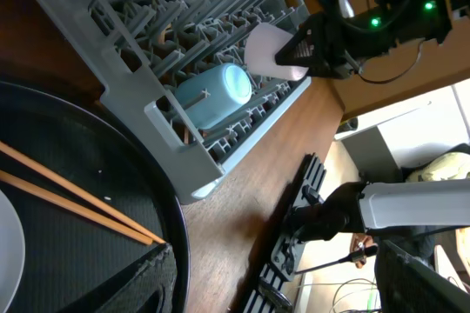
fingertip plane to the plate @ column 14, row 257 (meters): 0.10
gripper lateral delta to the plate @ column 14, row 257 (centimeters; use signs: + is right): -22
